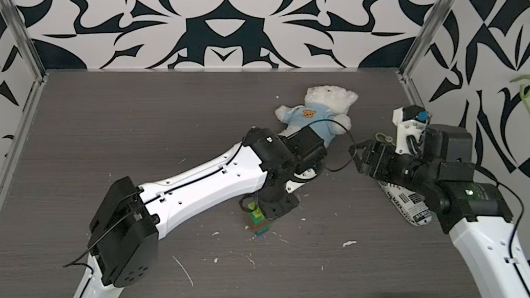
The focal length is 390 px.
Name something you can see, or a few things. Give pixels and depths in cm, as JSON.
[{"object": "white teddy bear blue shirt", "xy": [323, 111], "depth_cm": 101.4}]
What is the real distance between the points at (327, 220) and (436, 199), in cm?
40.3
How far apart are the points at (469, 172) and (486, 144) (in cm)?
45.8
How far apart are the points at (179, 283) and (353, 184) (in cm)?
48.9
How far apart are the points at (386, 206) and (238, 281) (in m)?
0.41
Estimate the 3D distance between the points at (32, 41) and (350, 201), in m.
1.01
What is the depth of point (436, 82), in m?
1.11
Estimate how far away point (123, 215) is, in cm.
53.5
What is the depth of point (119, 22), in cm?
113.7
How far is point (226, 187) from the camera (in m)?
0.53
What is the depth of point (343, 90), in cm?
105.8
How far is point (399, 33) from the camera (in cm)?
116.5
